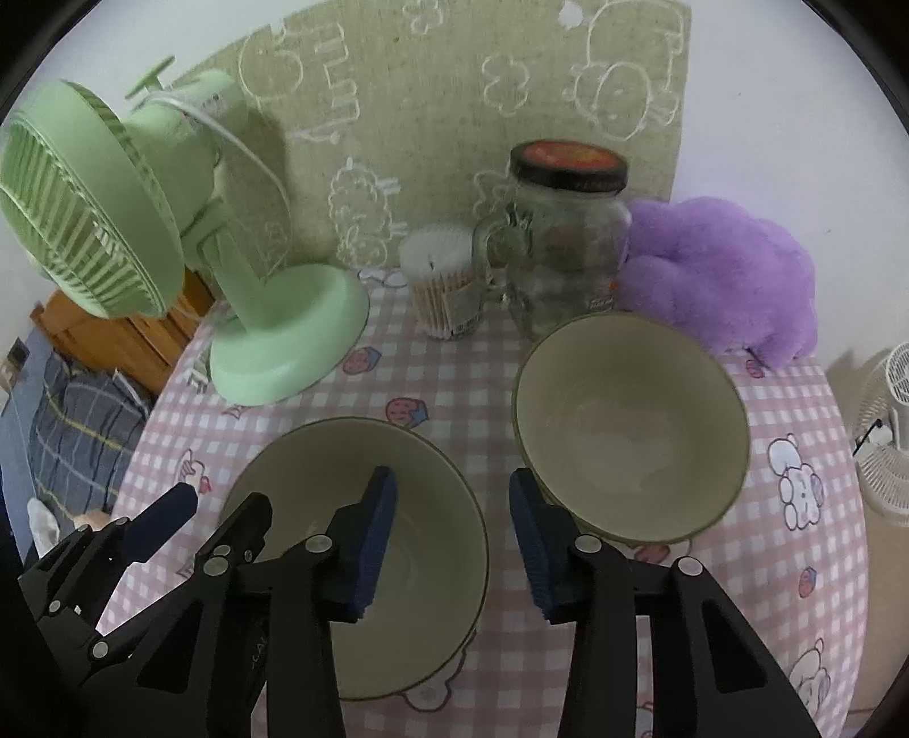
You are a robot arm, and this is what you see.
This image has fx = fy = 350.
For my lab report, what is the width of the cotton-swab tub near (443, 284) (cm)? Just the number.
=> 5.1
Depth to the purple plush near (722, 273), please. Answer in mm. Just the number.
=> 195
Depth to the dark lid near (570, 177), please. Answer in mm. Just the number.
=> 150
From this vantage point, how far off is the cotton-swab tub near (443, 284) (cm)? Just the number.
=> 23.2
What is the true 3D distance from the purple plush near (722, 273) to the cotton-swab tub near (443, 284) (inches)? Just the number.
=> 8.4
